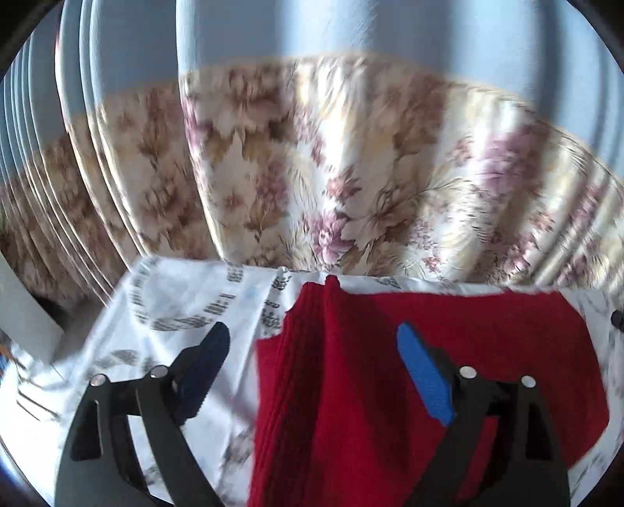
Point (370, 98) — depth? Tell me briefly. Relative to the camera, point (370, 98) sits at a depth of 0.241 metres.
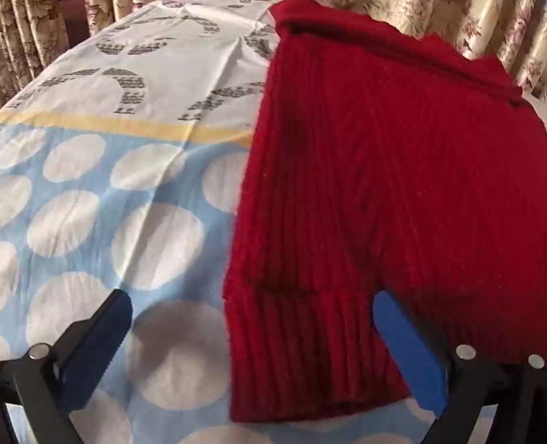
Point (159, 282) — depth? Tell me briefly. Relative to the camera, point (159, 282) sits at a depth of 0.129 metres.
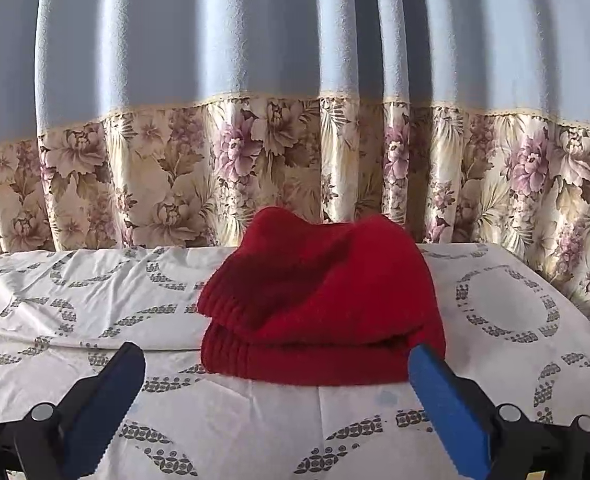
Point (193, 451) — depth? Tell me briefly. Relative to the camera, point (193, 451) sits at a depth of 0.179 metres.
